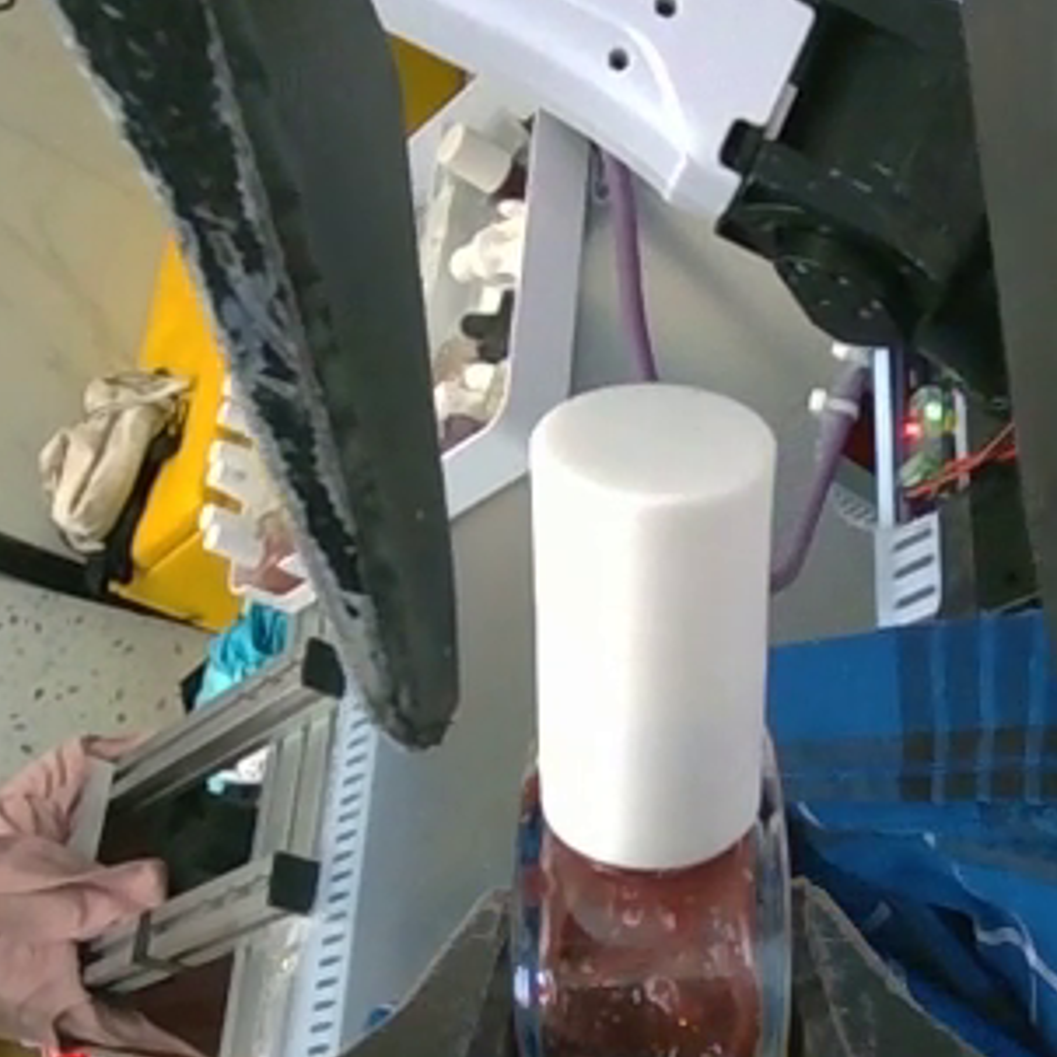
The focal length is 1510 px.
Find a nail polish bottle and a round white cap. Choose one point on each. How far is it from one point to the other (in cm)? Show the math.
Nail polish bottle: pixel (652, 873), depth ~ 10.8 cm
Round white cap: pixel (652, 453), depth ~ 9.2 cm
Difference across the image ~ 2.7 cm
Depth difference = 10.8 - 9.2 = 1.6 cm
Distance = sqrt(difference across the image**2 + depth difference**2) = sqrt(2.7**2 + 1.6**2) = 3.1 cm
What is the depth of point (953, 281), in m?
0.49
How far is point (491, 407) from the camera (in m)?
0.75
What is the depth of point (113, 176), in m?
2.80
